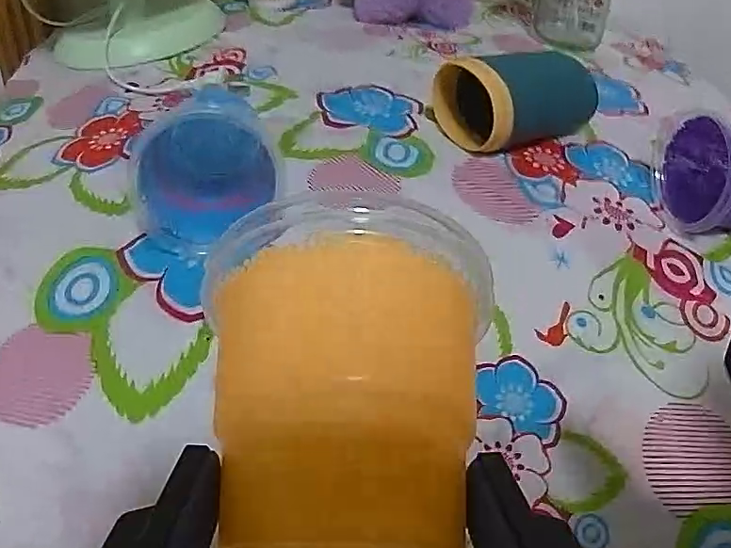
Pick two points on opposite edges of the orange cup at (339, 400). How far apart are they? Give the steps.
Actual size ≈ 5.5 cm
Edge pixels: (214, 400), (475, 400)
Size in the image = 475 - 214 = 261 px
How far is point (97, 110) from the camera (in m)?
0.398
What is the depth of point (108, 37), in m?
0.447
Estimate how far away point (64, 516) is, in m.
0.189
